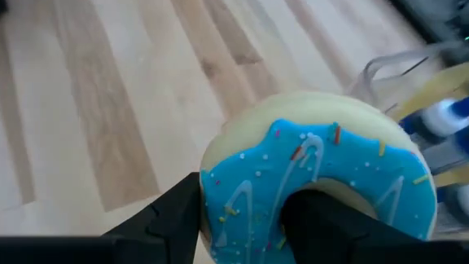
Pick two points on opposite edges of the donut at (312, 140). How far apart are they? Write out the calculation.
Physical size ≈ 7.0 cm
Edges: (202, 219), (415, 145)
Size in the image = √((415 - 202)² + (219 - 145)²) = 225 px
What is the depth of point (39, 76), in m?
0.25
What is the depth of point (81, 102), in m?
0.25
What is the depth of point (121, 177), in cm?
22.4
